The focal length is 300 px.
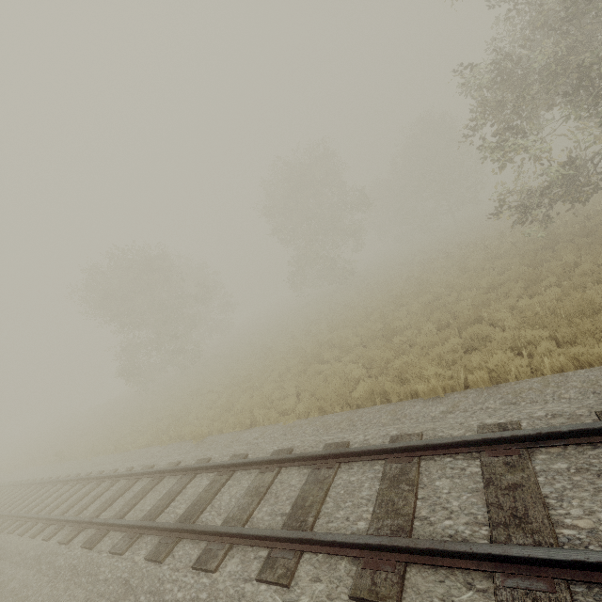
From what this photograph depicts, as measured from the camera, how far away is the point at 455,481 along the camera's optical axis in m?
3.92

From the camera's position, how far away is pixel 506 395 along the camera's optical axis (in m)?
5.19

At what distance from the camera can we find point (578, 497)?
10.1 feet

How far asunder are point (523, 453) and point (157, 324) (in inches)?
983

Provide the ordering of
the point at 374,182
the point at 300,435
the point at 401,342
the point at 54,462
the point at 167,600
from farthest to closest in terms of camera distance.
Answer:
1. the point at 374,182
2. the point at 54,462
3. the point at 401,342
4. the point at 300,435
5. the point at 167,600

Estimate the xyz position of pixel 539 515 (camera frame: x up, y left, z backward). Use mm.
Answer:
(-2165, -2401, -3031)

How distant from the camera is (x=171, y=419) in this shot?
14203 millimetres

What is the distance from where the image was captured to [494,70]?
35.3 ft

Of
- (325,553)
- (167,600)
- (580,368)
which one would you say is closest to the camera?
(325,553)

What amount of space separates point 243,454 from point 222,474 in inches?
24.4

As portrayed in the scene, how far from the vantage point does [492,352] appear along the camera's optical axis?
6.63 metres

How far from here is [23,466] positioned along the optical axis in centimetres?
2205

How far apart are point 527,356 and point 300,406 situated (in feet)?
19.7

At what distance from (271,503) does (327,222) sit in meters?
28.1

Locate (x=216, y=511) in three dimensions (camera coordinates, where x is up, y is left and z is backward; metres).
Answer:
(-3.98, 1.59, -5.69)

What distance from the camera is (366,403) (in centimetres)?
766

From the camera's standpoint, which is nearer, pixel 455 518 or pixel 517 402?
pixel 455 518

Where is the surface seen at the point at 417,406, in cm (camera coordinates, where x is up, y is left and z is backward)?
(-214, -235, -610)

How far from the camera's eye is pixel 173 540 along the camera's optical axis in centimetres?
536

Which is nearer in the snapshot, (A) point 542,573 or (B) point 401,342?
(A) point 542,573

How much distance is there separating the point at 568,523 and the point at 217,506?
5.42 m

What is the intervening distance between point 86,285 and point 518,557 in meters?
29.7

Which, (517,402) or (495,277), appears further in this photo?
(495,277)
